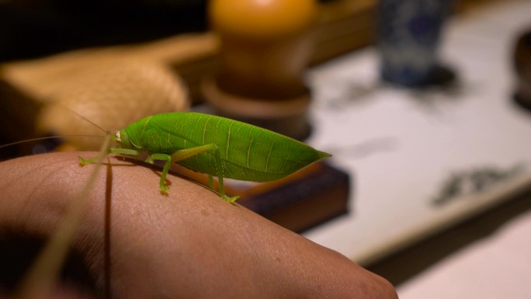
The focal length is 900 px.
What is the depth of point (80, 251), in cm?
20.9
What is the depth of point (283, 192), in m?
0.312
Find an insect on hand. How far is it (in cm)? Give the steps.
Pixel: (214, 147)
Endpoints: (79, 158), (328, 156)
Size in the image = sqrt((328 - 79)^2 + (158 - 156)^2) = 249 px
Real size: about 6.2 cm
Depth = focal length * real size / size in the image = 900 * 6.2 / 249 = 22.4 cm
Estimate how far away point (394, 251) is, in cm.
31.5
